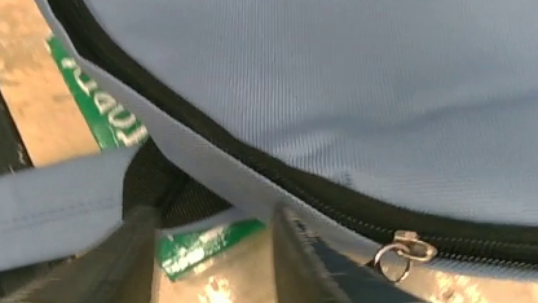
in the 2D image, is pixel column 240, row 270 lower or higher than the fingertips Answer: Lower
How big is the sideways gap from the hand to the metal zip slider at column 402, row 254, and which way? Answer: Right by 51 millimetres
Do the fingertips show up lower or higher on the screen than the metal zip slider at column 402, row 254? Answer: Higher
